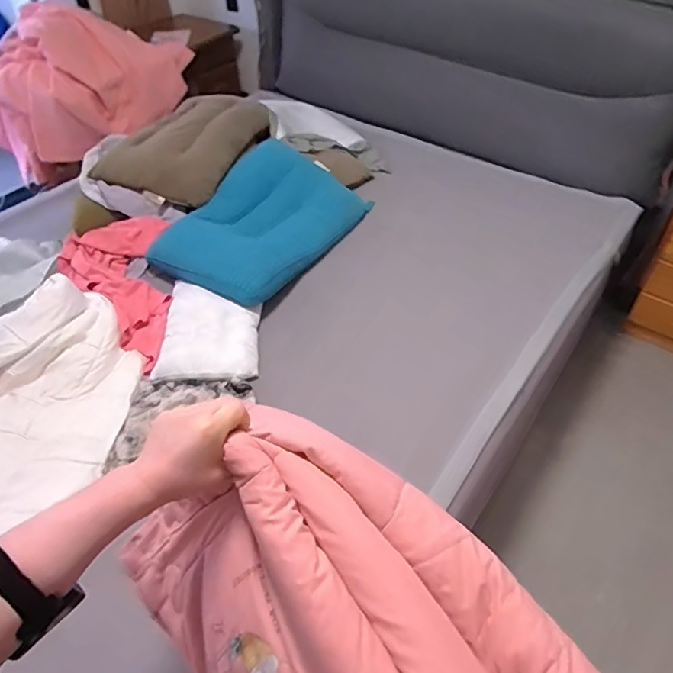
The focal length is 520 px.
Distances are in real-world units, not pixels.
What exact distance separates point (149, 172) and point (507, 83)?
1.628 metres

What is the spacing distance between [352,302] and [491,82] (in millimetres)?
1414

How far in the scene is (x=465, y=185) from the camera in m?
1.933

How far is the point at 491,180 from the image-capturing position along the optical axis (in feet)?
6.276

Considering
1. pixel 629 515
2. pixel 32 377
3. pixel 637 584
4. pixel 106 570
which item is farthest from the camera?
pixel 629 515

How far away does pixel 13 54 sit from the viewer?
1991 mm

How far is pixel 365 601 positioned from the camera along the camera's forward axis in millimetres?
457

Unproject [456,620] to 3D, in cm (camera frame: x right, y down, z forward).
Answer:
(11.4, 26.9, 49.0)

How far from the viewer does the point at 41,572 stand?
414 millimetres

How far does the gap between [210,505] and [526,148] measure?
7.453 ft

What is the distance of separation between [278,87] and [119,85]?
732 millimetres

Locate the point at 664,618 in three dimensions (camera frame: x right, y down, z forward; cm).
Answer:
(89.8, 77.1, 141.7)

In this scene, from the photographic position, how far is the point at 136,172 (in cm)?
161.7

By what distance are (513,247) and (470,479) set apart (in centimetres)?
94.7

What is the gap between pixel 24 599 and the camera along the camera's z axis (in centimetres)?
40.5

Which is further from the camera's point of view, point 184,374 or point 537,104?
point 537,104

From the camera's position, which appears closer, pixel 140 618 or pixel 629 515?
pixel 140 618

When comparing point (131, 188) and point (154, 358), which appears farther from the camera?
point (131, 188)

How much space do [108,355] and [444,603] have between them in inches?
42.34

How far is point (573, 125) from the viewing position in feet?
7.003

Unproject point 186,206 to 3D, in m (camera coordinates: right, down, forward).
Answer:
(-0.461, -0.400, 1.594)

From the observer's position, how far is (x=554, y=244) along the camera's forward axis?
1.722 meters

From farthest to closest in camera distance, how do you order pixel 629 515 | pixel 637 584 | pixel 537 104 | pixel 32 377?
pixel 537 104, pixel 629 515, pixel 637 584, pixel 32 377
